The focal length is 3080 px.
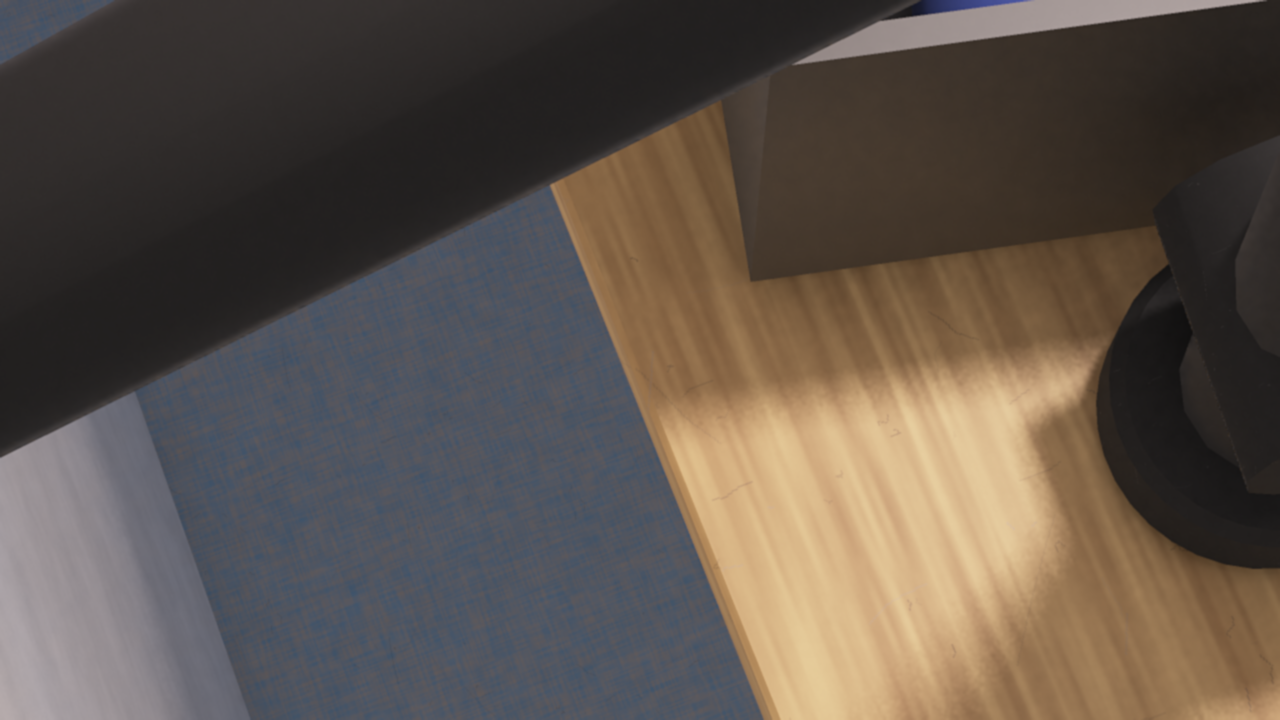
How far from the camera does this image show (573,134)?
0.438m

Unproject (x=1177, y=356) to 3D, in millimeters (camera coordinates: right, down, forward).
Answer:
(152, -1, 873)

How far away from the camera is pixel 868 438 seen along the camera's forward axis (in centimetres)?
90.5

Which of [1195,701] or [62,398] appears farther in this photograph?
[1195,701]

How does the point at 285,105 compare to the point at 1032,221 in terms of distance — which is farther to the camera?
the point at 1032,221

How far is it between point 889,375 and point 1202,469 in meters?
0.099

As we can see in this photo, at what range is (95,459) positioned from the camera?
1.402 meters

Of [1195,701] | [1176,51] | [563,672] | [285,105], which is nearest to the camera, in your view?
[285,105]

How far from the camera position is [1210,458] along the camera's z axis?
0.865 m

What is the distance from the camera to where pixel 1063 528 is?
89.7 centimetres

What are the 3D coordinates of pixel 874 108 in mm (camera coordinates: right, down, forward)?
(60, -65, 791)

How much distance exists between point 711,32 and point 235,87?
0.070 metres

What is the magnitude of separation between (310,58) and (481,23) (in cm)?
2.6

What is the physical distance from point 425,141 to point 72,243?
0.189ft

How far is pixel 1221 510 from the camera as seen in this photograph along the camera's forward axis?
861mm

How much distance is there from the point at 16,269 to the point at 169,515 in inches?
52.09

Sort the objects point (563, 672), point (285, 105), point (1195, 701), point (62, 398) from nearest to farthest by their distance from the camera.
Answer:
point (285, 105), point (62, 398), point (1195, 701), point (563, 672)

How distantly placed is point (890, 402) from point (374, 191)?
48.1cm

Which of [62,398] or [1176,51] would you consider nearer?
[62,398]

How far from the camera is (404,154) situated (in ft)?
1.436

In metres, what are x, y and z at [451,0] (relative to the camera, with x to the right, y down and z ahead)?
(-0.026, -0.050, 0.426)

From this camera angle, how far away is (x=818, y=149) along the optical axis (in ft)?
2.674

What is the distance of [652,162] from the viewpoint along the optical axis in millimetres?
930
